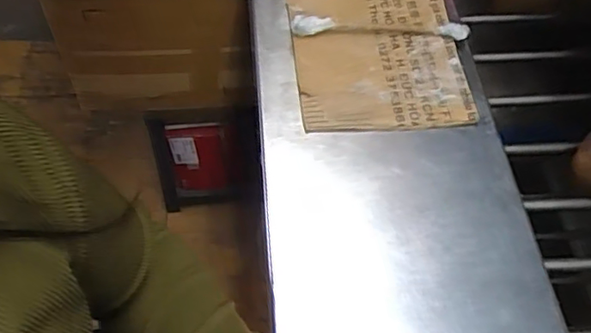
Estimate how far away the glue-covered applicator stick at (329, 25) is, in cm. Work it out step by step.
Endpoints: (290, 25), (470, 30)
True span ≈ 19.4 cm
Span in pixels = √((470 - 290)² + (30 - 25)²) = 180 px
Focal length ≈ 590 px
Distance = focal length · true span / span in pixels = 590 · 19.4 / 180 = 63.6 cm
